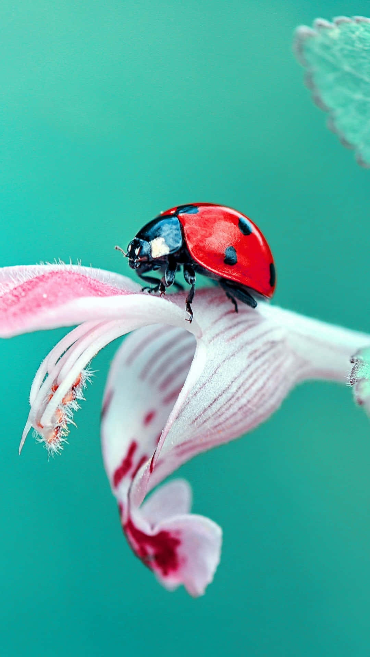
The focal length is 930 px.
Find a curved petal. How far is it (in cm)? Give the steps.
Position in the image: (135, 449)
Edge pixels: (135, 333), (174, 587)
Size in pixels = √((174 - 135)² + (587 - 333)²) = 257 px
True size ≈ 1.2 cm
Depth = focal length · true size / size in pixels = 930 · 1.2 / 257 = 4.3 cm
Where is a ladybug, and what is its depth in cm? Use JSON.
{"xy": [205, 252], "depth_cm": 3.7}
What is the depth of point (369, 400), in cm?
3.1
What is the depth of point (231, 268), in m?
0.037
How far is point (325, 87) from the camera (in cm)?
3.5
